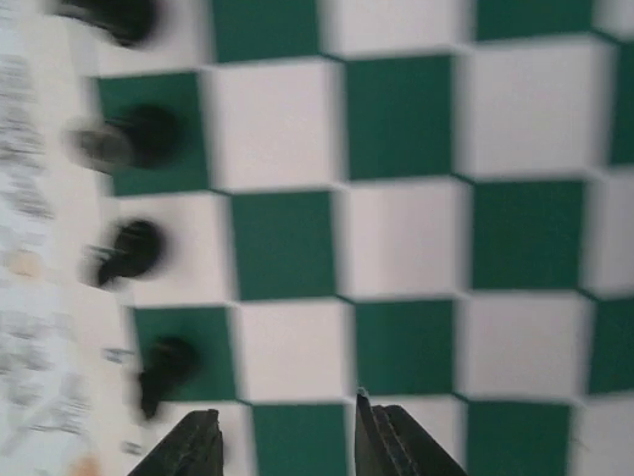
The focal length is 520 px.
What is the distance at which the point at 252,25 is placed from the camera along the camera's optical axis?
15.0 cm

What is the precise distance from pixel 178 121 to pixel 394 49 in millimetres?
67

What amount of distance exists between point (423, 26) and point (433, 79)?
0.01m

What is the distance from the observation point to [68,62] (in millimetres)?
154

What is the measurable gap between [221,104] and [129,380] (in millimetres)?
100

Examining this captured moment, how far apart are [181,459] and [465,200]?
4.66 inches

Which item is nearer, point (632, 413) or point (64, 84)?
point (64, 84)

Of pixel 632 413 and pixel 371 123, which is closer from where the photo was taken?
pixel 371 123

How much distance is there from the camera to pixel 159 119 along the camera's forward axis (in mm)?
153

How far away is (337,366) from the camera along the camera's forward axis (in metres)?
0.18

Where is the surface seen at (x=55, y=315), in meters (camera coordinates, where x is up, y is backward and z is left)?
(-0.027, -0.175, 0.091)

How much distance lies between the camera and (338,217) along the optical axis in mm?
164

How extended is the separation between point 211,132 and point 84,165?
0.04 meters

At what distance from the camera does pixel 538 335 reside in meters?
0.17

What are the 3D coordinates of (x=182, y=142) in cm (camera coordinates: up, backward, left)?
(2.9, -15.9, 4.1)

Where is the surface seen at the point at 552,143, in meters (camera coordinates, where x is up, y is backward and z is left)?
(0.027, -0.157, -0.069)

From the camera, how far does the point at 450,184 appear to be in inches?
6.31

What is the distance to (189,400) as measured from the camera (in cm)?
18.1

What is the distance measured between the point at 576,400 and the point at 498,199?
75mm

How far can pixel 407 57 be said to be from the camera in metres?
0.15
